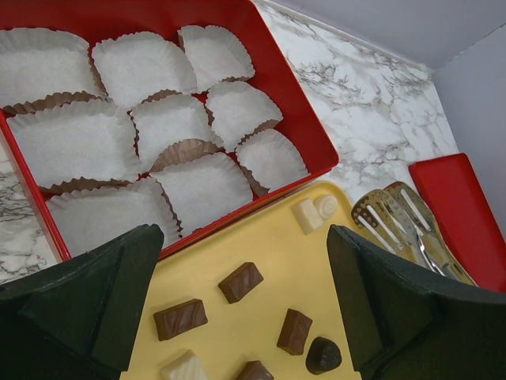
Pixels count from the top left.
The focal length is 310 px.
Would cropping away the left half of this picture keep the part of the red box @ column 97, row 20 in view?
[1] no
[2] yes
[1]
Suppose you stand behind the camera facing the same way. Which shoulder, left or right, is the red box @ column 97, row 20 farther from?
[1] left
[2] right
[2]
